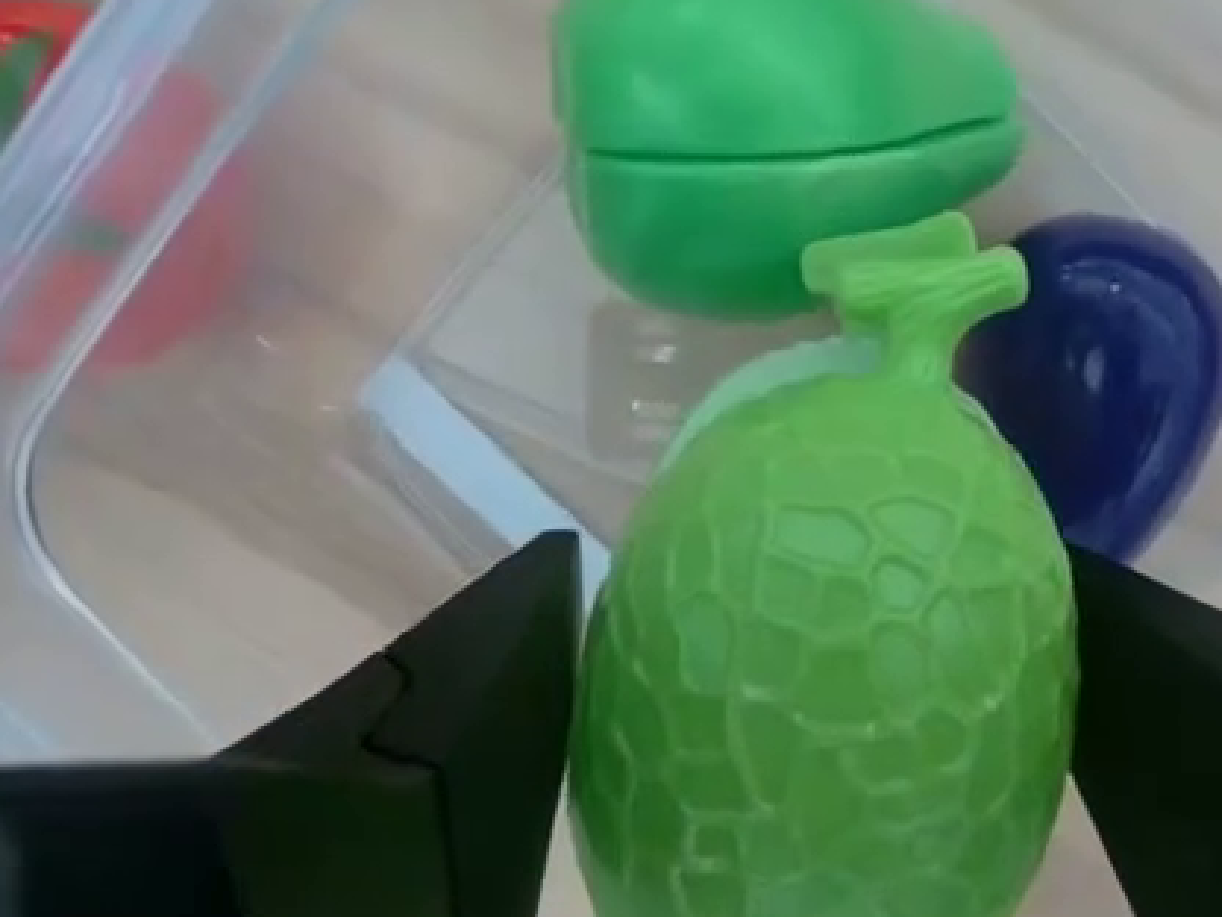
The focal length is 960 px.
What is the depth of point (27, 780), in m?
0.036
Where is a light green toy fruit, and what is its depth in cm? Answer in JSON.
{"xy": [823, 715], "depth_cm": 7.8}
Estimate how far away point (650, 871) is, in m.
0.083
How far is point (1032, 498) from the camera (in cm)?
9.2
